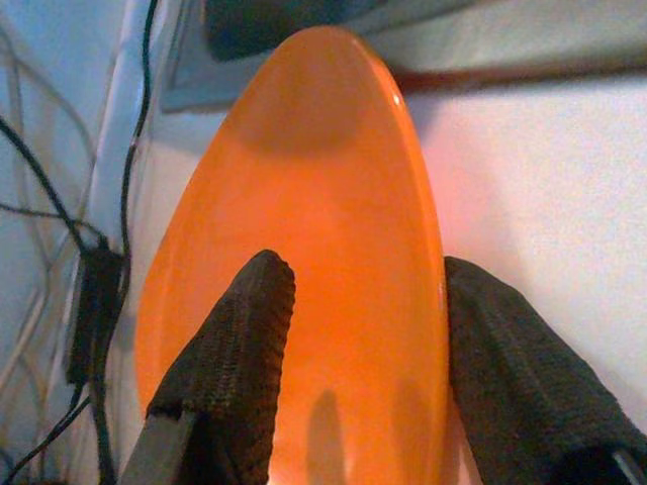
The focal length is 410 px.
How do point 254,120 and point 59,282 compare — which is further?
point 59,282

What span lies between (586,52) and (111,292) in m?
0.41

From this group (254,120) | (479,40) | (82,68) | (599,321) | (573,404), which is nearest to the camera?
(573,404)

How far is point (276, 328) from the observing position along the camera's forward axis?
0.268 ft

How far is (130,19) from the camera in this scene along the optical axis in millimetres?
393

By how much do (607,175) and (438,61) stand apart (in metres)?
0.06

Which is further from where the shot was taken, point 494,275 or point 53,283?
point 53,283

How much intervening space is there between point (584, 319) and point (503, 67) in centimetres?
6.5

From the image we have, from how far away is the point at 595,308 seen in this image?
81 millimetres

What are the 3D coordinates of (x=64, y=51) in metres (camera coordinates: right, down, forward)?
(-0.243, -0.181, 0.373)

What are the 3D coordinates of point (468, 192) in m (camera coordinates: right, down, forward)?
(0.037, -0.014, 0.106)

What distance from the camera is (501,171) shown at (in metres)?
0.10

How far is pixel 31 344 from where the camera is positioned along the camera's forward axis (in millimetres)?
415

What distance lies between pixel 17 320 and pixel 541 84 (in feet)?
1.60

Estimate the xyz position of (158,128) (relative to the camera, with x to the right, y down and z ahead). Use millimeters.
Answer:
(-153, -107, 369)

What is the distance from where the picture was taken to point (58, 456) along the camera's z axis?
1.442ft

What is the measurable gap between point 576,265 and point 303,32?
12.2cm

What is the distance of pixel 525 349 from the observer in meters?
0.07

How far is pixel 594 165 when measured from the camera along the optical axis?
3.40 inches

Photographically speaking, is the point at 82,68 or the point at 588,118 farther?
the point at 82,68

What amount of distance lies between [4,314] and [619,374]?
49.2 cm

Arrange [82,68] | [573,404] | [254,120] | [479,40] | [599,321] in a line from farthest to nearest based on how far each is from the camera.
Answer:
[82,68] > [254,120] > [479,40] > [599,321] > [573,404]

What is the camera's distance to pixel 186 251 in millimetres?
259
